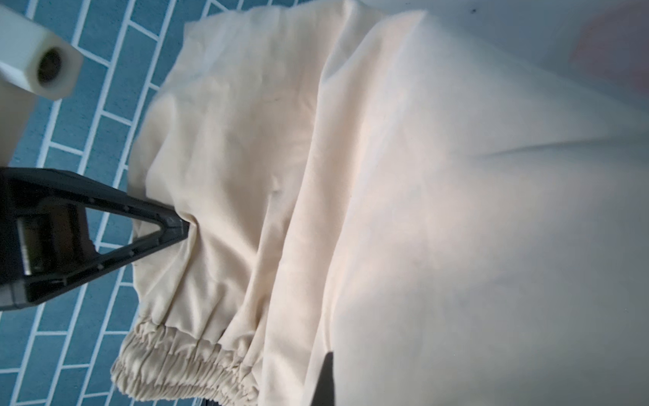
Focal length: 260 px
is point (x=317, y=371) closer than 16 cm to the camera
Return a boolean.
True
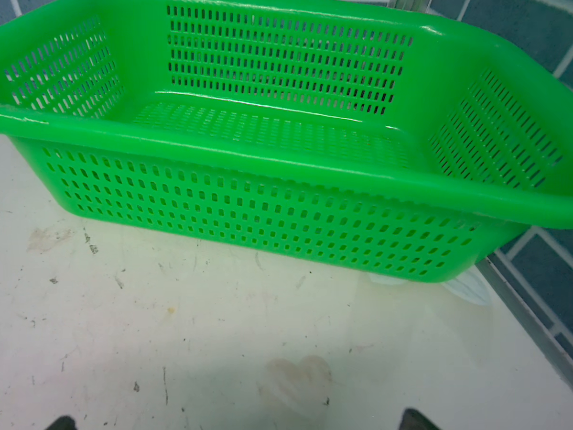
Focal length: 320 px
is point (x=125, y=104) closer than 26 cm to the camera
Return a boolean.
False
